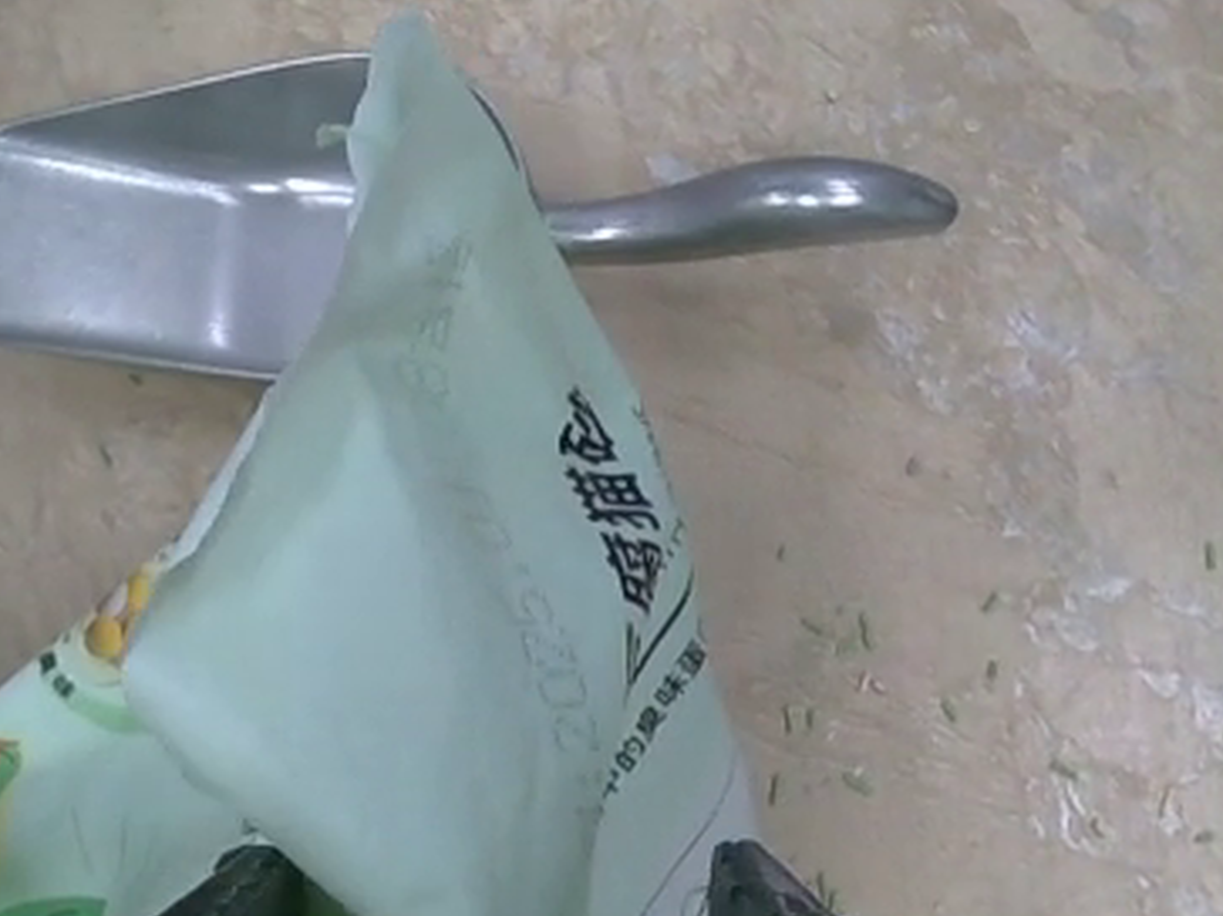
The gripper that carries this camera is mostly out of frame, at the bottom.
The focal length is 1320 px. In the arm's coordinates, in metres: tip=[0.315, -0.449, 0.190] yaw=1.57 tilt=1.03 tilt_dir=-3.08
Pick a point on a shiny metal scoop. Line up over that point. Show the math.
Shiny metal scoop: at (166, 230)
Spot straight below the gripper: (503, 874)
Error right in the picture ≈ -0.106 m
Error up in the picture ≈ 0.163 m
Picture right, in the arm's axes = (cos(yaw), sin(yaw)) = (cos(1.57), sin(1.57)) = (0.001, 1.000)
Picture up, in the arm's axes = (-sin(yaw), cos(yaw)) = (-1.000, 0.001)
Move = error right × picture right + error up × picture up = -0.106 × (0.001, 1.000) + 0.163 × (-1.000, 0.001) = (-0.163, -0.106) m
Goal = tip + move = (0.315, -0.449) + (-0.163, -0.106) = (0.152, -0.555) m
Distance to move = √((-0.163)² + (-0.106)²) = 0.194 m
Lined up already (within 0.02 m)? 0.194 ≥ 0.02, so no
